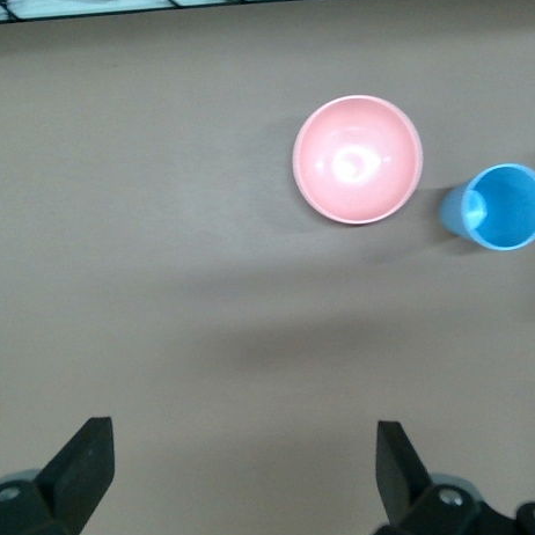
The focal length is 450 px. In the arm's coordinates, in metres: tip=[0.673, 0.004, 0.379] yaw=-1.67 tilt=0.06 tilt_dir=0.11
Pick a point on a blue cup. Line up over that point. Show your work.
Blue cup: pixel (506, 206)
Going straight down, the gripper lands at: (270, 296)
Offset right in the image ≈ 0.264 m
Offset up in the image ≈ 0.102 m
Image right, in the arm's axes = (cos(yaw), sin(yaw)) = (cos(-1.67), sin(-1.67)) = (-0.099, -0.995)
Image up, in the arm's axes = (-sin(yaw), cos(yaw)) = (0.995, -0.099)
Move = offset right × image right + offset up × image up = 0.264 × (-0.099, -0.995) + 0.102 × (0.995, -0.099) = (0.075, -0.273) m
New position = tip + move = (0.673, 0.004) + (0.075, -0.273) = (0.748, -0.269) m
Length of the move = √(0.075² + (-0.273)²) = 0.283 m
Lined up before moving (within 0.02 m)? 0.283 ≥ 0.02, so no
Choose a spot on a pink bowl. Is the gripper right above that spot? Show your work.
Pink bowl: pixel (358, 160)
Going straight down, the gripper lands at: (270, 296)
Offset right in the image ≈ 0.106 m
Offset up in the image ≈ 0.160 m
Image right, in the arm's axes = (cos(yaw), sin(yaw)) = (cos(-1.67), sin(-1.67)) = (-0.099, -0.995)
Image up, in the arm's axes = (-sin(yaw), cos(yaw)) = (0.995, -0.099)
Move = offset right × image right + offset up × image up = 0.106 × (-0.099, -0.995) + 0.160 × (0.995, -0.099) = (0.149, -0.121) m
New position = tip + move = (0.673, 0.004) + (0.149, -0.121) = (0.822, -0.117) m
Length of the move = √(0.149² + (-0.121)²) = 0.192 m
Lined up (within 0.02 m)? 0.192 ≥ 0.02, so no
